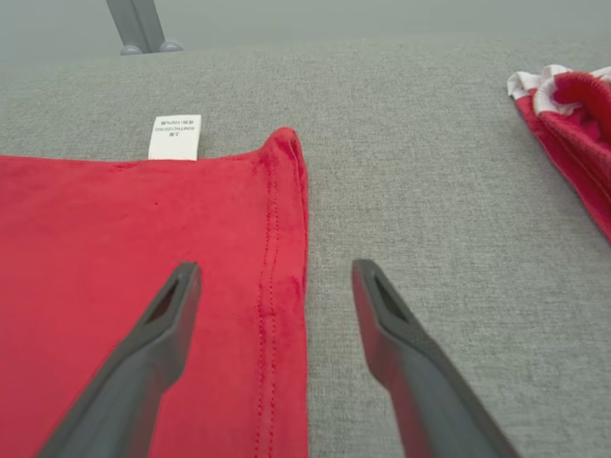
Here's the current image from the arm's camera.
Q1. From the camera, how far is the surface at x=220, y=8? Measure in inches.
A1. Approximately 21.8 inches.

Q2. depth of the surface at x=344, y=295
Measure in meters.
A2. Around 0.159 meters.

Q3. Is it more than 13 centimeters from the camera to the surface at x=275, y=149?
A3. yes

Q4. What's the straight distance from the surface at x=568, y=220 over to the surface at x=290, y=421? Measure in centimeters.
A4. Approximately 15.2 centimeters.

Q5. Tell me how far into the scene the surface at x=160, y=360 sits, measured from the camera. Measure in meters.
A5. 0.074 meters or so.

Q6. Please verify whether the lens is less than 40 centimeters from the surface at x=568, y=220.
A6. yes

